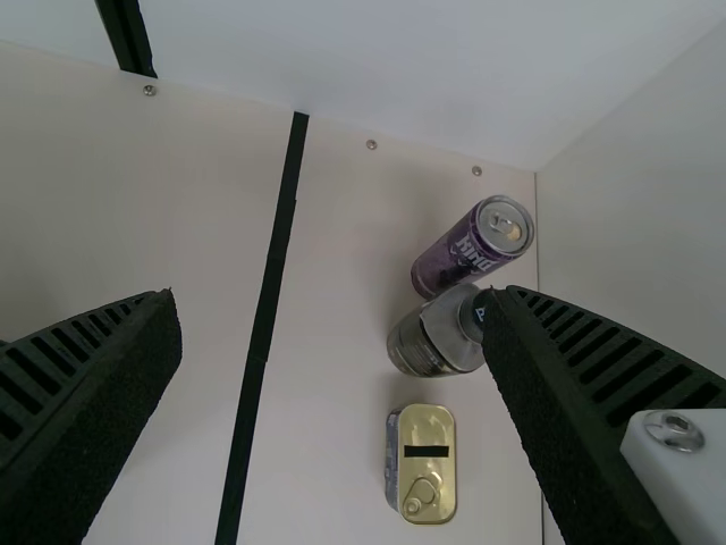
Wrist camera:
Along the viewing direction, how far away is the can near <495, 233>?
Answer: That's 36.3 centimeters.
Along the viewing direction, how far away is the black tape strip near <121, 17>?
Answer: That's 42.7 centimeters.
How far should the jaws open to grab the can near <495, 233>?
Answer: Around 5.1 centimeters, I'd say.
